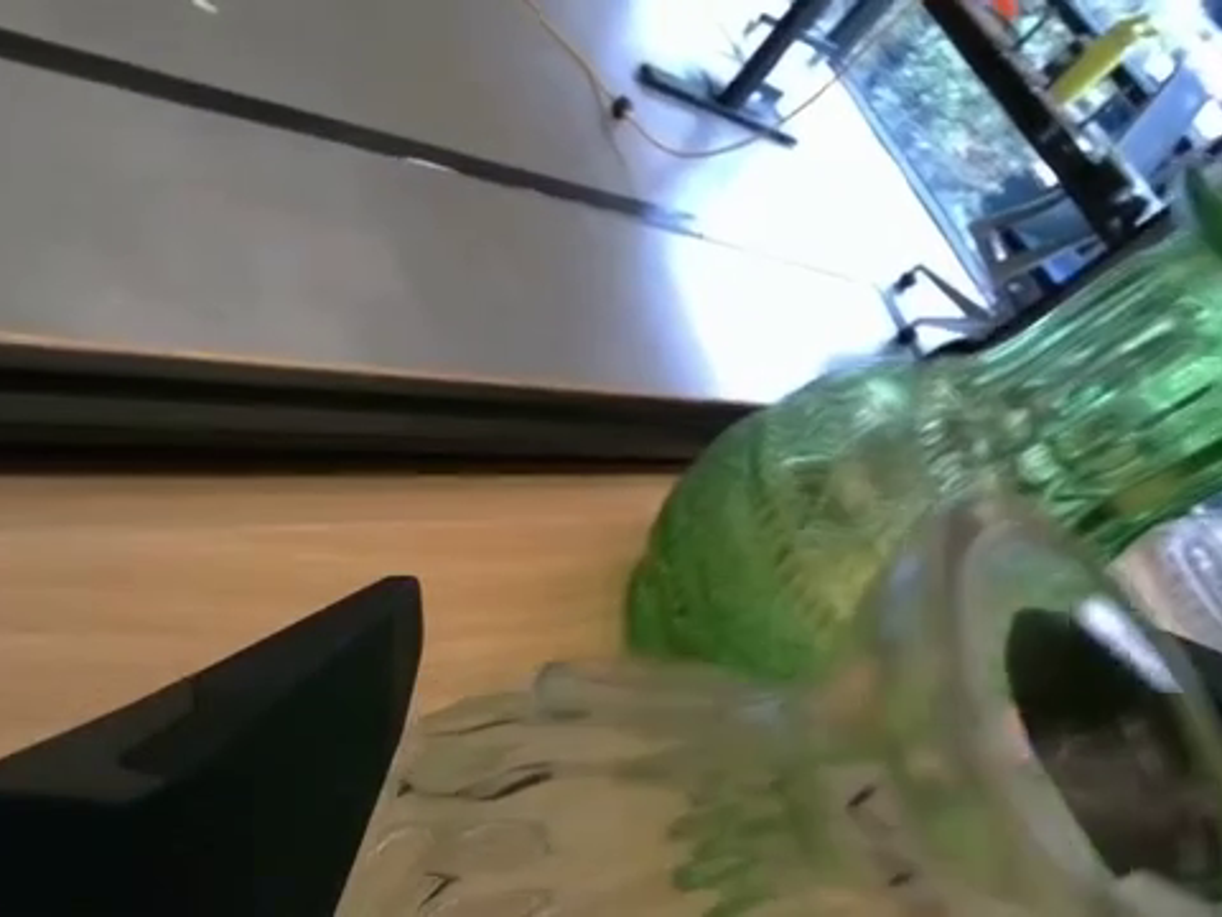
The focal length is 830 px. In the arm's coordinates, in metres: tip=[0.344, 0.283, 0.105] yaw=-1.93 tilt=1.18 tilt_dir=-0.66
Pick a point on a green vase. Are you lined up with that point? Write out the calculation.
Green vase: at (1213, 355)
Where the gripper would land if it went straight down: (485, 761)
Gap right in the image ≈ 0.054 m
Gap up in the image ≈ 0.034 m
Image right, in the arm's axes = (cos(yaw), sin(yaw)) = (cos(-1.93), sin(-1.93)) = (-0.352, -0.936)
Image up, in the arm's axes = (-sin(yaw), cos(yaw)) = (0.936, -0.352)
Move = gap right × image right + gap up × image up = 0.054 × (-0.352, -0.936) + 0.034 × (0.936, -0.352) = (0.013, -0.063) m
Target = tip + move = (0.344, 0.283) + (0.013, -0.063) = (0.357, 0.220) m
Distance to move = √(0.013² + (-0.063)²) = 0.064 m
Lined up (within 0.02 m)? 0.064 ≥ 0.02, so no
